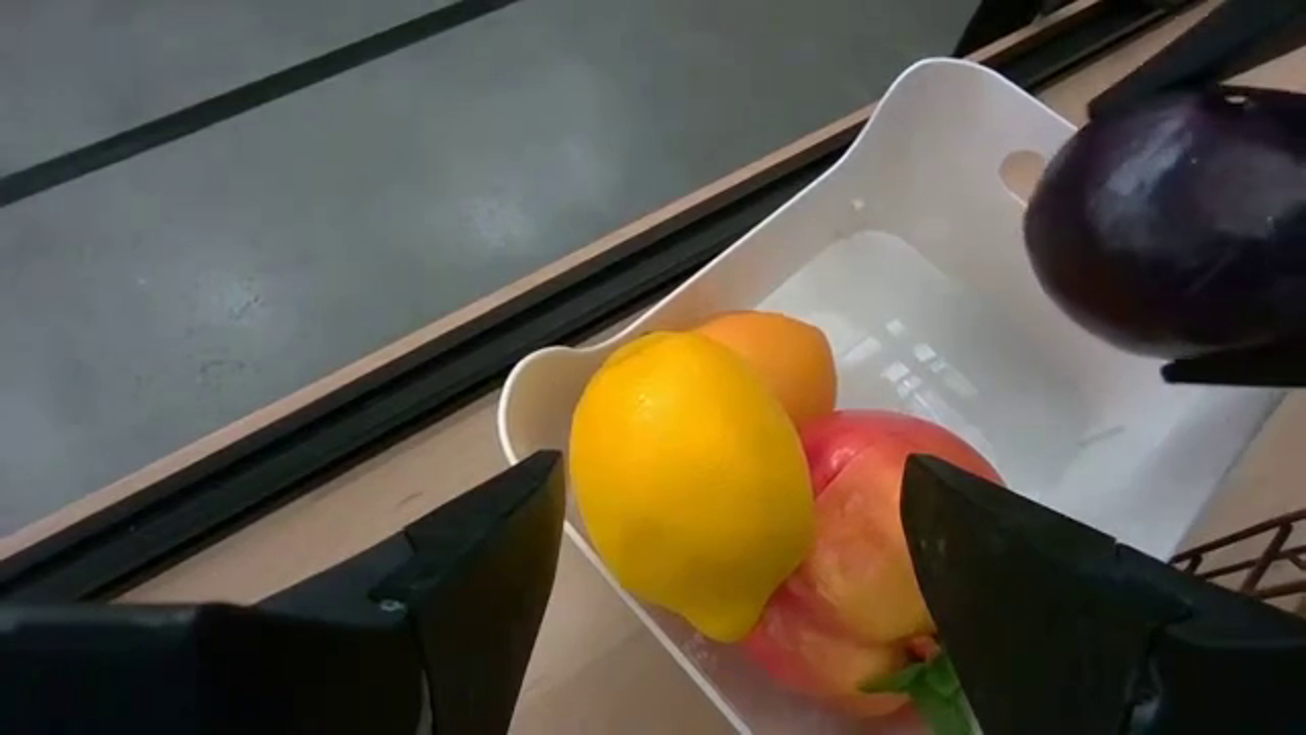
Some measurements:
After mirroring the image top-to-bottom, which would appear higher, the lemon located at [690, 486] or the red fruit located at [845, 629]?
The red fruit
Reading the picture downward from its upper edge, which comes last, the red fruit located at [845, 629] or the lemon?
The red fruit
